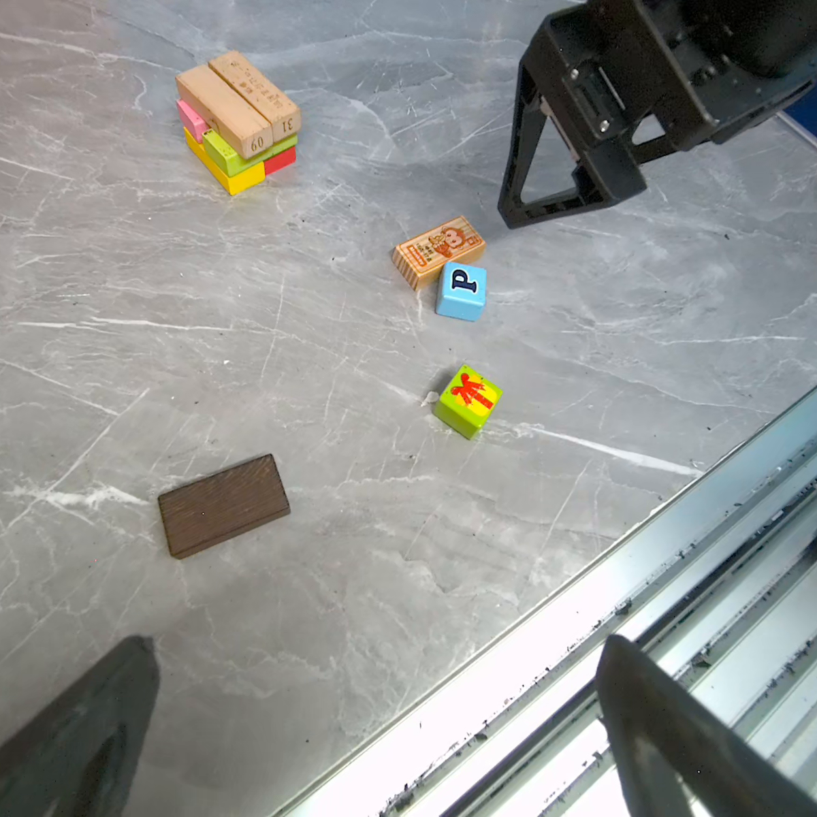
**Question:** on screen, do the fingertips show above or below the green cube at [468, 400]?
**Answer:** below

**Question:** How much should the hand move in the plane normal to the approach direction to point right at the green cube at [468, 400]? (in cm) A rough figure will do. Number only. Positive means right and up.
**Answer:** [+6, -3]

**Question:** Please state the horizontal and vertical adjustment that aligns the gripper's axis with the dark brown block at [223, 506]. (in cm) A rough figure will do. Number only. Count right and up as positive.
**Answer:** [-8, -6]

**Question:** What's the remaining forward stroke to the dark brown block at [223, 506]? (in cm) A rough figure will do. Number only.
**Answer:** 12

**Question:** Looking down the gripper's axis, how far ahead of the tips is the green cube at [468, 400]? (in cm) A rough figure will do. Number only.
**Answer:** 18

